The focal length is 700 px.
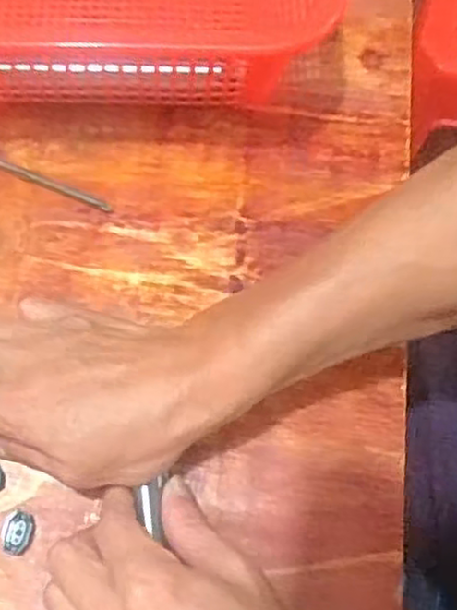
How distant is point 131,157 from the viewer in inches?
18.12

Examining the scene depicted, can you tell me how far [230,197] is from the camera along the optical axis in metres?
0.453

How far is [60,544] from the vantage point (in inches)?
12.42

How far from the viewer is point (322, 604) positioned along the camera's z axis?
362 mm

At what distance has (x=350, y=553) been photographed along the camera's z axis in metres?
0.373

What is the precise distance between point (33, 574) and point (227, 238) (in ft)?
0.740

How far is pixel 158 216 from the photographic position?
44.4cm

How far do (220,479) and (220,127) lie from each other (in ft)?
0.752

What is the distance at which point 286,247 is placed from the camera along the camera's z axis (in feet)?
1.450

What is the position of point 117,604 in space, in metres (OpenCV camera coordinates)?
(-0.047, 0.127, 0.287)

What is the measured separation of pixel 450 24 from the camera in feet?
2.669

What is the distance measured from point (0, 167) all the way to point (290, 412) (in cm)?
23.8

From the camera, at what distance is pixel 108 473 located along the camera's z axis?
33.4cm

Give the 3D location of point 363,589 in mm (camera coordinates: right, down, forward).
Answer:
(71, 151, 366)

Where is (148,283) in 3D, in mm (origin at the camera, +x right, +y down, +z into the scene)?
(-50, -12, 425)

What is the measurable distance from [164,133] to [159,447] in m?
0.226
